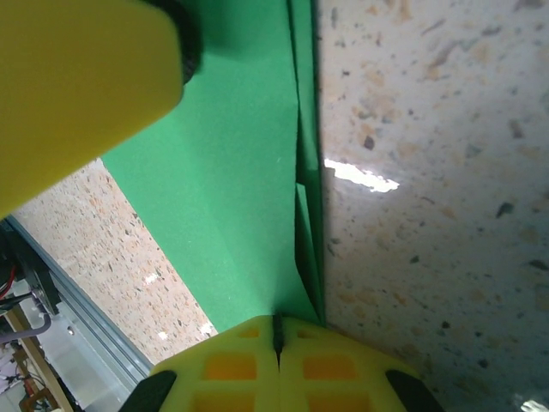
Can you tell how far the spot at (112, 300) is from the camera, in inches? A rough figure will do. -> About 8 inches
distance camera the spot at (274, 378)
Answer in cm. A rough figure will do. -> About 6 centimetres
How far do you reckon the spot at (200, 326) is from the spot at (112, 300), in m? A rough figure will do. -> About 0.10 metres
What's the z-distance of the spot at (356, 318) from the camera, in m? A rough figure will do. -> About 0.07 metres
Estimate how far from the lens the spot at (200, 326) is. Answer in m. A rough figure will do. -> About 0.13 metres
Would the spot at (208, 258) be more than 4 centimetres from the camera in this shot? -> Yes
